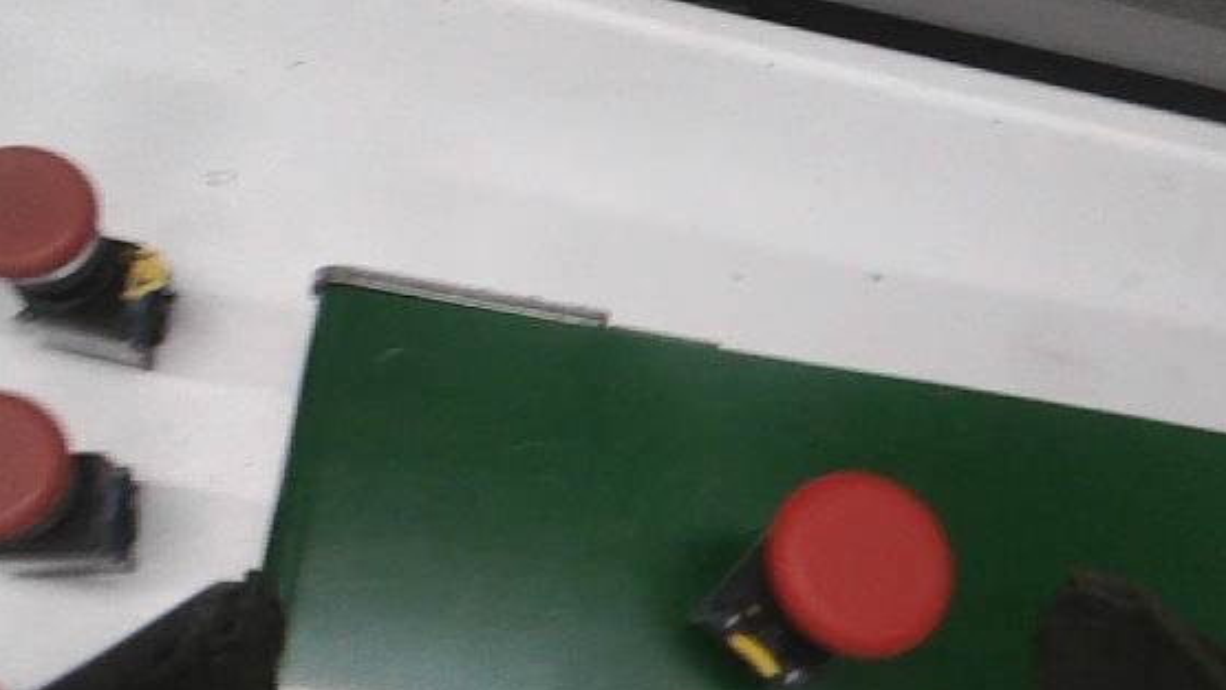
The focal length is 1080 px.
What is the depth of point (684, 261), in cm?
38.9
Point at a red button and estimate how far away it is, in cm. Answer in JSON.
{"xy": [861, 569], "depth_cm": 22.1}
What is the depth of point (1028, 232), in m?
0.425
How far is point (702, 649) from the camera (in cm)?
27.9
